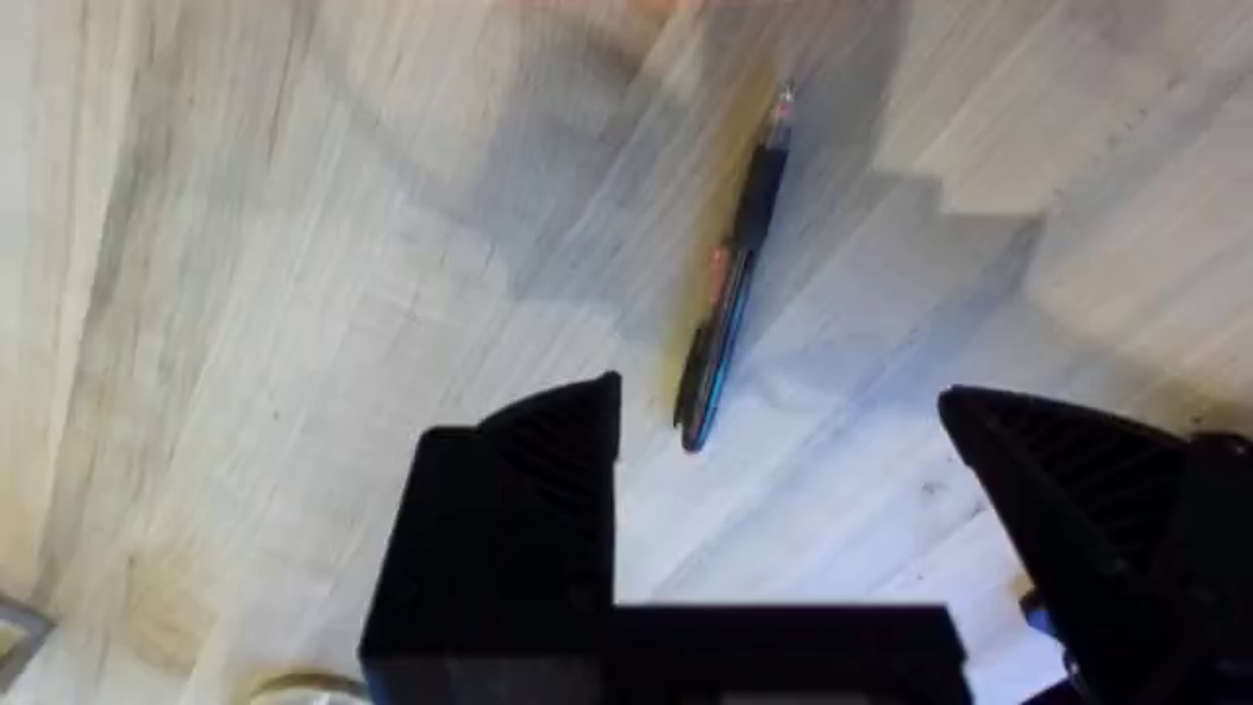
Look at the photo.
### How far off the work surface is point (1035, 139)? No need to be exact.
0 mm

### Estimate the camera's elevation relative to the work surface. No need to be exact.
235 mm

